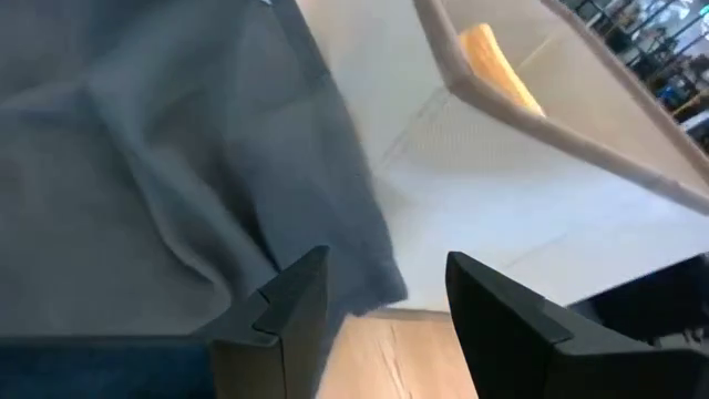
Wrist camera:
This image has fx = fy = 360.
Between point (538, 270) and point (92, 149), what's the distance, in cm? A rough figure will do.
32

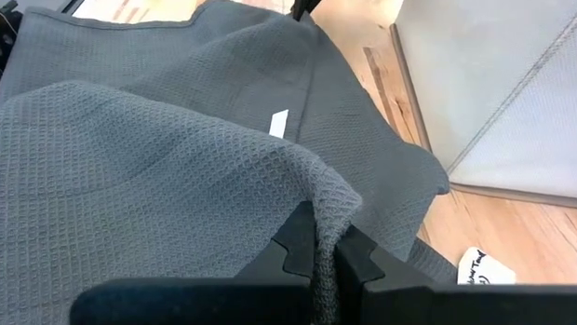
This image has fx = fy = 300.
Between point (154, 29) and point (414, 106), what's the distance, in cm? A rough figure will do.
30

